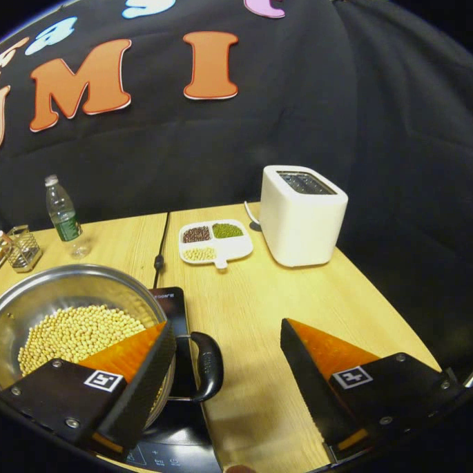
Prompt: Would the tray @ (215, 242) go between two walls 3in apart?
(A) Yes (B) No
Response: B

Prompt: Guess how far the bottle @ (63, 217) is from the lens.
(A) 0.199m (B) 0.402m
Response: B

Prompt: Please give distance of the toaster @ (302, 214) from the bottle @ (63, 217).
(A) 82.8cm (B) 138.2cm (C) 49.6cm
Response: C

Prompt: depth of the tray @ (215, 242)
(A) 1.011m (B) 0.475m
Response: B

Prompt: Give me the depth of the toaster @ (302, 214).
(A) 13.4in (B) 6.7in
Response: A

